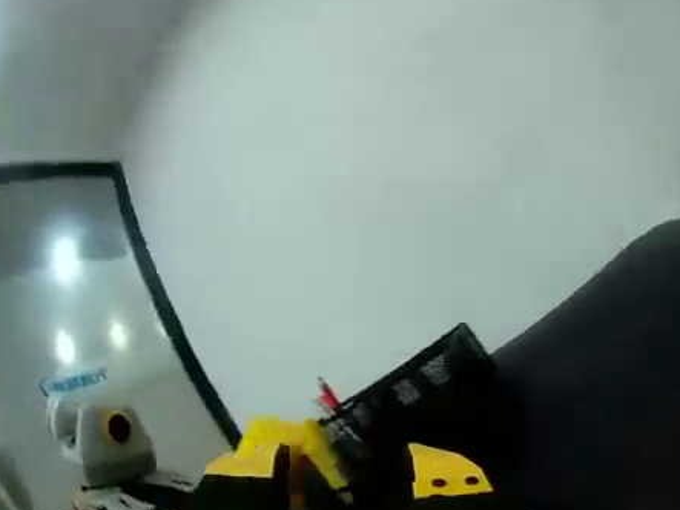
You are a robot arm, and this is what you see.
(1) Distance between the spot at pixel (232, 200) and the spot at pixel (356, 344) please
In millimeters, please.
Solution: 526 mm
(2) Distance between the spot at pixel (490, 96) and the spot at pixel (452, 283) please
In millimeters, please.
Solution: 370 mm
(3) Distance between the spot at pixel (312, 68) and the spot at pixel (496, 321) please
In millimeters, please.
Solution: 711 mm
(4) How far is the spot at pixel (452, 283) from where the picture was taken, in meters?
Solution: 0.576 m
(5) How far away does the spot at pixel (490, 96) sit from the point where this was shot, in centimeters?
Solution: 51.5 cm
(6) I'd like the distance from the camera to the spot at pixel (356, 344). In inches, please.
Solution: 27.2 in
